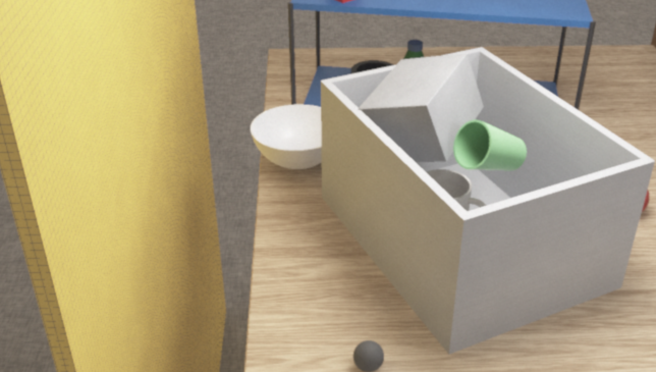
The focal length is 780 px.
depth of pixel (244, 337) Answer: 87.0 inches
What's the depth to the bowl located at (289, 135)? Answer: 57.7 inches
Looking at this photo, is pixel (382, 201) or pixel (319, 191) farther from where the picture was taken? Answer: pixel (319, 191)
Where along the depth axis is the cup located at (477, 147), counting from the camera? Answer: 44.6 inches
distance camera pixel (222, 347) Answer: 85.9 inches
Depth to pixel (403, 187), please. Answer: 40.4 inches
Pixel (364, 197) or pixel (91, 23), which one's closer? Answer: pixel (91, 23)
